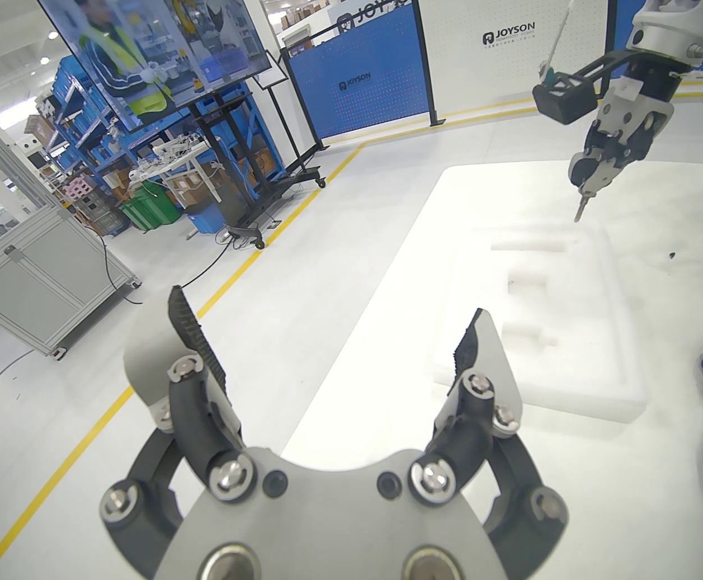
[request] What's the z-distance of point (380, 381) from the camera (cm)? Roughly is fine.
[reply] 36 cm
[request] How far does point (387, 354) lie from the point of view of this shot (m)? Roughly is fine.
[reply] 0.39 m
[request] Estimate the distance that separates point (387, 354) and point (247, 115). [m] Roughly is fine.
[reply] 3.11 m
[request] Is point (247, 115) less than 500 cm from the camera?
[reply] Yep
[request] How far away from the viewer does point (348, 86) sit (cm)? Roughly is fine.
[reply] 291 cm
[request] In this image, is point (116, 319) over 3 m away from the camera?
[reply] Nope
